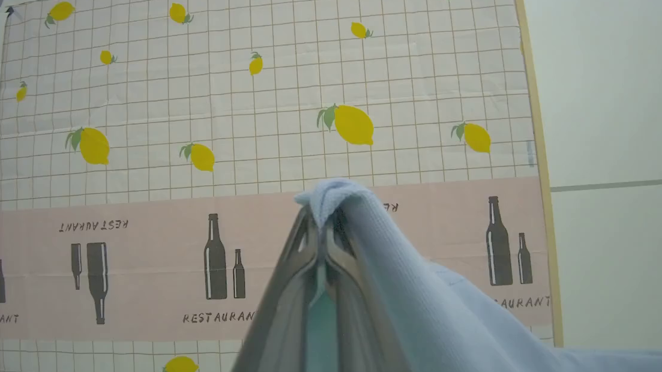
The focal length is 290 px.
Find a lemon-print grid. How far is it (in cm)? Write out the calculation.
Location: (435, 75)
Opposite edges: (0, 102), (523, 68)
Size in pixels = √((523 − 0)² + (102 − 68)²) = 524 px
True size ≈ 123.2 cm
Distance from the camera = focal length × true size / size in pixels = 290 × 123.2 / 524 = 68.2 cm
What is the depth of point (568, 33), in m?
0.771
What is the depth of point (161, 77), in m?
0.664
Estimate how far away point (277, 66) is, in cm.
65.2
